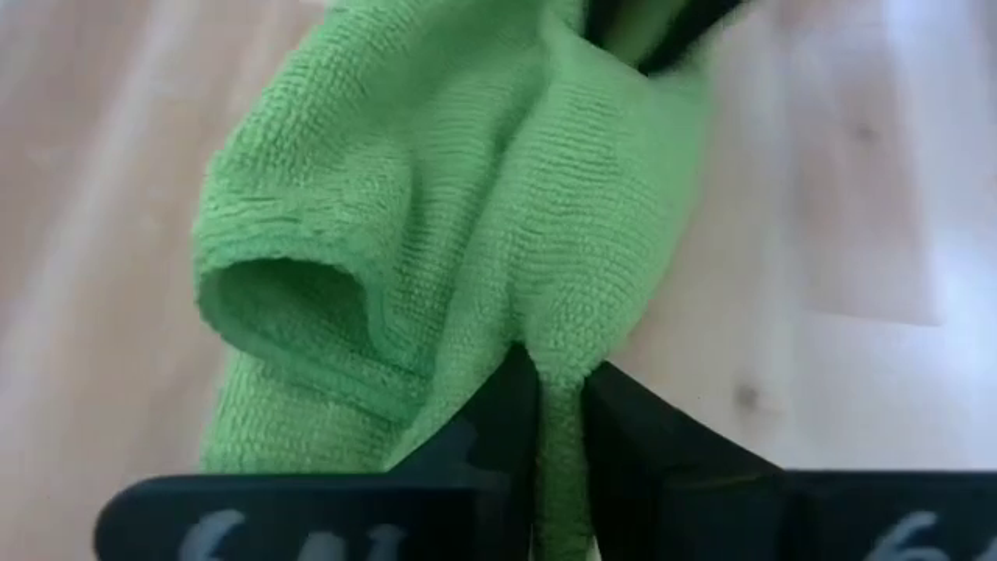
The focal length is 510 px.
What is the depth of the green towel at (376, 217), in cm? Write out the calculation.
Real size ≈ 9.1 cm
Opposite edges: (207, 173), (650, 290)
Size in the image = √((650 − 207)² + (290 − 173)²) = 458 px
Depth = focal length × real size ÷ size in the image = 510 × 9.1 ÷ 458 = 10.1 cm
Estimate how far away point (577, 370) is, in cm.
9.5
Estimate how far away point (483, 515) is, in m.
0.037
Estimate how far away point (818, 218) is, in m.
0.153
